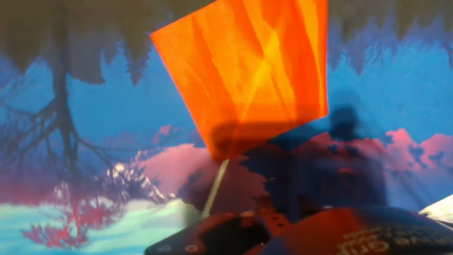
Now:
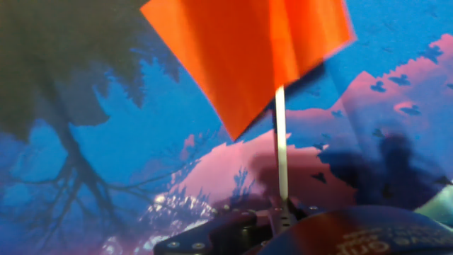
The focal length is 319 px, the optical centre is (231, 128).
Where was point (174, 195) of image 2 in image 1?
[133, 169]
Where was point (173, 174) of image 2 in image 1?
[139, 152]
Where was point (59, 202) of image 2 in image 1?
[29, 136]
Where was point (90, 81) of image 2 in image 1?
[99, 45]
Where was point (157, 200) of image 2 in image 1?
[117, 168]
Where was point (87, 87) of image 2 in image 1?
[95, 48]
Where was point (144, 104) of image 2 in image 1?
[139, 84]
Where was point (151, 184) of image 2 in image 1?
[116, 153]
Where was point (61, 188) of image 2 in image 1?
[37, 124]
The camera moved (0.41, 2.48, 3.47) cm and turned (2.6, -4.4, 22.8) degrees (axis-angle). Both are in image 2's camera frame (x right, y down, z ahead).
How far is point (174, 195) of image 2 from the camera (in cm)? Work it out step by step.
Same point in image 1: (133, 169)
Lens distortion: small
Without the rotation = (133, 169) rotated by (-2.6, 4.4, -22.8) degrees = (184, 212)
Disparity in y = 212 - 195 = 17 px
Pixels from centre = 212 - 128 = 84 px
Depth = (focal length × move down - pixels from centre × move ahead) / disparity = (319 × 2.48 - 84 × 3.47) / 17 = (791.12 - 291.48) / 17 = 499.64 / 17 = 29.4 cm
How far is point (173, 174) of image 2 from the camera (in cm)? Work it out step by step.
Same point in image 1: (139, 152)
Lens distortion: small
Without the rotation = (139, 152) rotated by (-2.6, 4.4, -22.8) degrees = (183, 194)
Disparity in y = 194 - 174 = 20 px
Pixels from centre = 194 - 128 = 66 px
Depth = (focal length × move down - pixels from centre × move ahead) / disparity = (319 × 2.48 - 66 × 3.47) / 20 = (791.12 - 229.02) / 20 = 562.1 / 20 = 28.1 cm
